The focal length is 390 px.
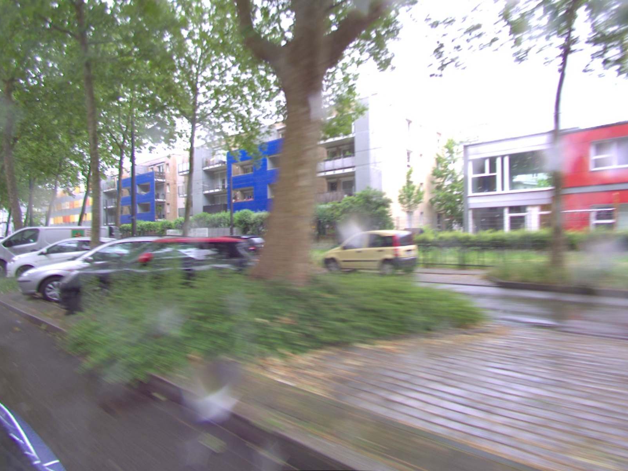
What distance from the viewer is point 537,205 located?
25326mm

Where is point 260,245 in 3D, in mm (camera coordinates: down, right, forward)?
(140, -797, 5937)

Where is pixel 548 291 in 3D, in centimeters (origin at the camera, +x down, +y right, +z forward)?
(136, 587, 955)

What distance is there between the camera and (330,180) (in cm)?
3603

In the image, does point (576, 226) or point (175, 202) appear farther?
point (175, 202)

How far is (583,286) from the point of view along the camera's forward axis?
29.1 feet

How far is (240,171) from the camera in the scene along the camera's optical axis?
146 ft

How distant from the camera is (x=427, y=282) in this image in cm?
616

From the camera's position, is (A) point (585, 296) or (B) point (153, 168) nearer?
(A) point (585, 296)

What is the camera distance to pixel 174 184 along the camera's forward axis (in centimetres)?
5533

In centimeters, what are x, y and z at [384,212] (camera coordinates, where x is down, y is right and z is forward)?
(-147, 458, 2522)

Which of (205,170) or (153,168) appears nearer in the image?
(205,170)

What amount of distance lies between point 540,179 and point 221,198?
34293 mm

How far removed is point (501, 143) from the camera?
87.4ft

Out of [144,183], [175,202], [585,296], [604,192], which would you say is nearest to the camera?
[585,296]

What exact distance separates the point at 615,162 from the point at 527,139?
5.86m

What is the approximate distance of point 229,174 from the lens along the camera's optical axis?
4322 cm

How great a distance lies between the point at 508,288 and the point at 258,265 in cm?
758

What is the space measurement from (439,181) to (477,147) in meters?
10.2

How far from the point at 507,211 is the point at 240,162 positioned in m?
28.7

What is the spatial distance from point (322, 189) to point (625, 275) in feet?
87.6

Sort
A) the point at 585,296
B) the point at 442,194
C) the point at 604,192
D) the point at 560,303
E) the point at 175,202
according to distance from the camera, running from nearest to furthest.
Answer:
1. the point at 585,296
2. the point at 560,303
3. the point at 604,192
4. the point at 442,194
5. the point at 175,202

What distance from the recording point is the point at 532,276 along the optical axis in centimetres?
958
